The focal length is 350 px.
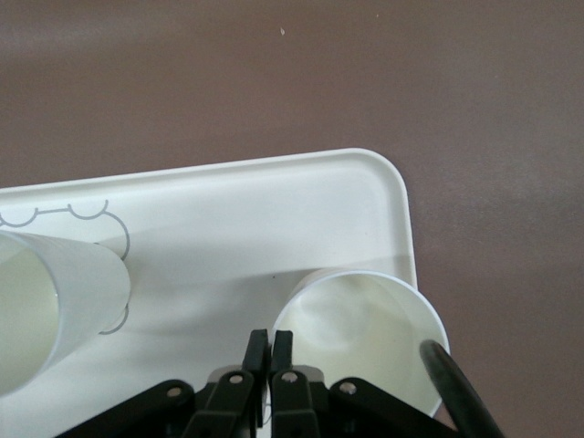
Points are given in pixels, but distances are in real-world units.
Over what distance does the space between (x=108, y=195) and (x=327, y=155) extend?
0.150 m

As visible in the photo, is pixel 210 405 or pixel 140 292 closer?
pixel 210 405

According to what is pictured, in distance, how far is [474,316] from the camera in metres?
0.227

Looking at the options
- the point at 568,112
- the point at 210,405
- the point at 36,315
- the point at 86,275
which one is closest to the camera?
the point at 210,405

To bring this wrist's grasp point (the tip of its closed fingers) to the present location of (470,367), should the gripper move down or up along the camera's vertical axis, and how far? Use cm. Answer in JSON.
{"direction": "down", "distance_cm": 3.5}

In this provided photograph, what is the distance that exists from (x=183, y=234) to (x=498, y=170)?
0.211 metres

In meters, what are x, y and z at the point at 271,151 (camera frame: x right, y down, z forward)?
(-0.015, -0.046, 0.237)

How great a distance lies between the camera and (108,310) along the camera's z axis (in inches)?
7.97

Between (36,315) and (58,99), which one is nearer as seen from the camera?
(36,315)

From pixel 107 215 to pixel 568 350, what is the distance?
1.030 ft

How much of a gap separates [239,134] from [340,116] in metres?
0.069

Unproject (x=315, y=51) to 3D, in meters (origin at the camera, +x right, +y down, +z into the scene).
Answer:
(0.014, -0.114, 0.238)

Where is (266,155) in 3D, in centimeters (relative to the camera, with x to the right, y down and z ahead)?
(-1.8, -4.3, 23.7)

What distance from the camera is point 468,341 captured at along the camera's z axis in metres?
0.226

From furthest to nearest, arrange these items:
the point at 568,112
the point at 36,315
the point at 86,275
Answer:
the point at 568,112 → the point at 36,315 → the point at 86,275

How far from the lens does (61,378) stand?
23.6 cm

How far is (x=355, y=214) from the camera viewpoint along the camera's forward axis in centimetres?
22.8

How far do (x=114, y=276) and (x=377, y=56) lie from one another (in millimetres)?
221

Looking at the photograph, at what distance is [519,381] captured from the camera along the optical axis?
8.80 inches

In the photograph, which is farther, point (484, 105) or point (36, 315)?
point (484, 105)

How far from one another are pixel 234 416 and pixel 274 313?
13.8cm

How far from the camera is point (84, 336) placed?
176mm

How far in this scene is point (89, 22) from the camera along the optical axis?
246mm

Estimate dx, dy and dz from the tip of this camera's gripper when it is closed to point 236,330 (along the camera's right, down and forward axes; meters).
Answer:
(-0.027, 0.012, 0.066)

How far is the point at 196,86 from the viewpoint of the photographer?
0.241 meters

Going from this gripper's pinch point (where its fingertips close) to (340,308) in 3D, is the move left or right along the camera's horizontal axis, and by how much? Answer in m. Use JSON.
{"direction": "right", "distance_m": 0.040}

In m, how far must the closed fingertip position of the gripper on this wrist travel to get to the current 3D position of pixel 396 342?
0.071
